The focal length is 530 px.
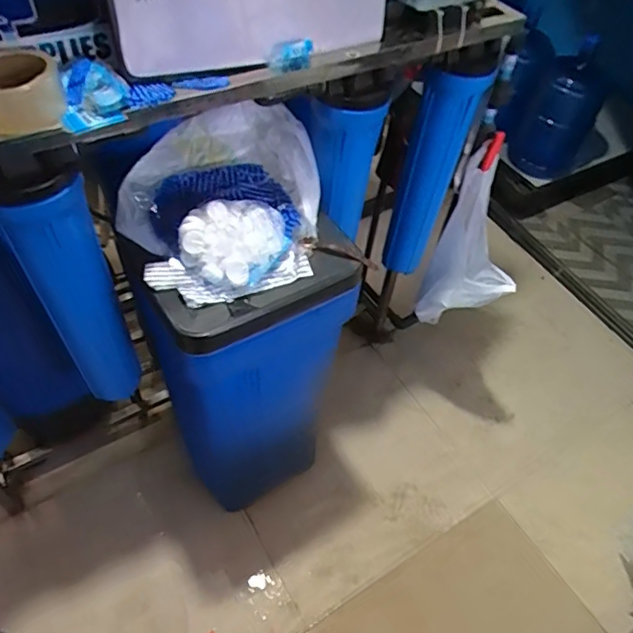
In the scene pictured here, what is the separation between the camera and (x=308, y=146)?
0.87 meters

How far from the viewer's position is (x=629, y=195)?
7.562 feet

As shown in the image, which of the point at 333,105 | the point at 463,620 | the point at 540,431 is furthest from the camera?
the point at 540,431

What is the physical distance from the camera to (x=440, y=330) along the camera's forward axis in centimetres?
173.7

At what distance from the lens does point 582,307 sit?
1911 millimetres

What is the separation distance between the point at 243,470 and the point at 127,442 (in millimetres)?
423

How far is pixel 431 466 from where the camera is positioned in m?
1.50

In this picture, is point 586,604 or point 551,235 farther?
point 551,235

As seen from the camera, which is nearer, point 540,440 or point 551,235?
point 540,440

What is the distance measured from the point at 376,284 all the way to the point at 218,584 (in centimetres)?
91.5

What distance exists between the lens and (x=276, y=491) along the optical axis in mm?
1473

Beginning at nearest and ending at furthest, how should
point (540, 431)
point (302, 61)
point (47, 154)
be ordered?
point (47, 154)
point (302, 61)
point (540, 431)

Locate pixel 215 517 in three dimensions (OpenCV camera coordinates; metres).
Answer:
(-0.258, 0.513, 1.346)

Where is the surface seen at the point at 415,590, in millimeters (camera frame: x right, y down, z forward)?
(242, 672, 1292)

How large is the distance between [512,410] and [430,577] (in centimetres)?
56.1

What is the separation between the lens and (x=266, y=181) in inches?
35.20

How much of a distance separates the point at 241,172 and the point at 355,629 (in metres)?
1.06

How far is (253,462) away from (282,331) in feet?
1.68

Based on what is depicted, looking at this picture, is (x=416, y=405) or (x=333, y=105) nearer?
(x=333, y=105)

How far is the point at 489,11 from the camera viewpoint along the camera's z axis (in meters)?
0.90

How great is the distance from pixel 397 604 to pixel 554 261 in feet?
4.57

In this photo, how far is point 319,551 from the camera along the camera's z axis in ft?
4.36

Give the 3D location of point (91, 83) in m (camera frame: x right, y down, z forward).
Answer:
(-0.277, -0.286, 0.648)
